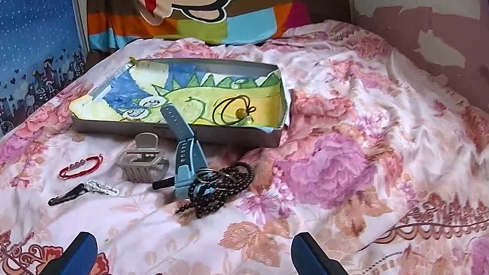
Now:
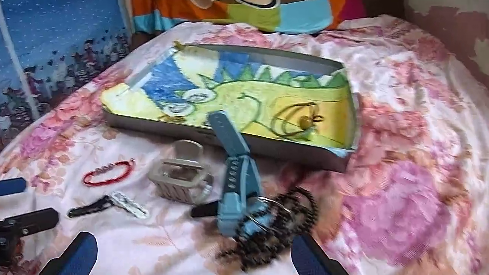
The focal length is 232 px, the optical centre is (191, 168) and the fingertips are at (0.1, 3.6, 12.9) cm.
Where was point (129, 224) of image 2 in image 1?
[104, 198]
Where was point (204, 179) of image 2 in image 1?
[162, 162]
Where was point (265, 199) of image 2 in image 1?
[211, 170]
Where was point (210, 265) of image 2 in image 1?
[172, 218]
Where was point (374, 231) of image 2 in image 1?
[304, 184]
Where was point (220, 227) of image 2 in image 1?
[177, 193]
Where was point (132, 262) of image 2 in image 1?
[109, 225]
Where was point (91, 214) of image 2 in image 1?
[69, 201]
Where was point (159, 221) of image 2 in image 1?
[128, 195]
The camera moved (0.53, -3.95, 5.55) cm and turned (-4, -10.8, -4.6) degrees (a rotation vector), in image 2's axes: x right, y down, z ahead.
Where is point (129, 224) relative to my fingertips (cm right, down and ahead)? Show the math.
Match in image 1: (104, 198)
Lens distortion: small
Corrected for the turn = (104, 198) rotated by (4, 10.8, 4.6) degrees = (150, 176)
Shift in y = 176 − 224 = -48 px
Pixels from centre = 176 − 168 = 8 px
Depth = (focal length × move down − pixels from centre × move ahead) ÷ shift = (232 × (-3.95) − 8 × 5.55) ÷ (-48) = (-916.4 − 44.4) ÷ (-48) = -960.8 ÷ (-48) = 20.0 cm
Right of the camera ≈ -5.7 cm
Down from the camera ≈ 5.1 cm
From the fingertips = (right, down, depth) − fingertips = (-5.7, 5.1, 20.0) − (0.1, 3.6, 12.9) = (-5.8, 1.5, 7.1) cm
Is that point where the fingertips would close? no
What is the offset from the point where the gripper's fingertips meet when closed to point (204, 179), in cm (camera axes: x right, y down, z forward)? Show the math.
Match in image 1: (162, 162)
Lens distortion: small
Corrected for the turn = (162, 162) rotated by (4, 10.8, 4.6) degrees = (207, 145)
Shift in y = 145 − 179 = -34 px
Pixels from centre = 145 − 168 = -23 px
Depth = (focal length × move down − pixels from centre × move ahead) ÷ shift = (232 × (-3.95) − (-23) × 5.55) ÷ (-34) = (-916.4 − (-127.65)) ÷ (-34) = -788.75 ÷ (-34) = 23.2 cm
Right of the camera = (x − centre x) × depth ÷ focal length = (204 − 191) × 23.2 ÷ 232 = 1.3 cm
Down from the camera = (y − centre y) × depth ÷ focal length = (179 − 168) × 23.2 ÷ 232 = 1.1 cm
From the fingertips = (right, down, depth) − fingertips = (1.3, 1.1, 23.2) − (0.1, 3.6, 12.9) = (1.2, -2.5, 10.3) cm
Is that point where the fingertips would close? no
